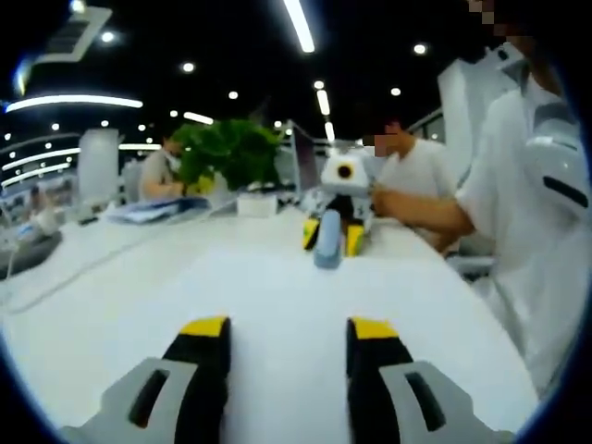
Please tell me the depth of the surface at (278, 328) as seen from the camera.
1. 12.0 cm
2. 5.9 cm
1
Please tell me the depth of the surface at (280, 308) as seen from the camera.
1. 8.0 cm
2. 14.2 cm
2
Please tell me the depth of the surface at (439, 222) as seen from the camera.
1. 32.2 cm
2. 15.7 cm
1
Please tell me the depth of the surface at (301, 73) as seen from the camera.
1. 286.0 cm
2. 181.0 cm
1
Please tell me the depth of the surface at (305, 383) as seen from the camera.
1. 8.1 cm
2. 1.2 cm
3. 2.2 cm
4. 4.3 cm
1
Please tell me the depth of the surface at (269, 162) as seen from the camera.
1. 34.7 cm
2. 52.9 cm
2
